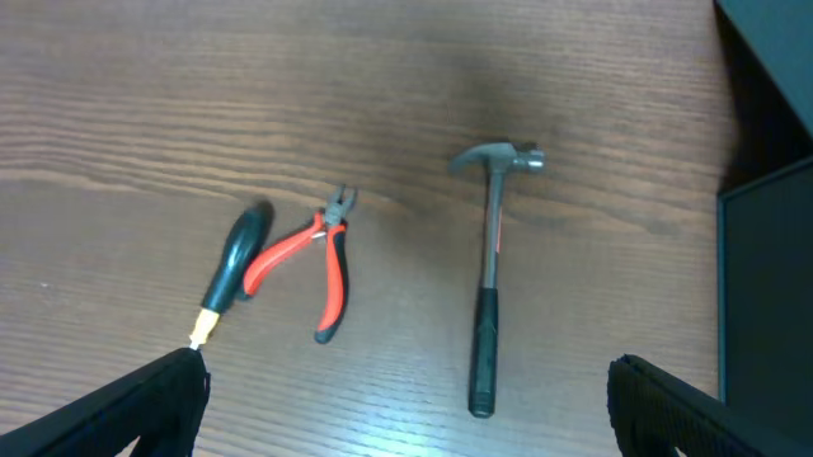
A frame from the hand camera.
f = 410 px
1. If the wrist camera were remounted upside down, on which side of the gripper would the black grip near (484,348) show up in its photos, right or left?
left
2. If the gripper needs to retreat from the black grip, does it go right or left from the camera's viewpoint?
left
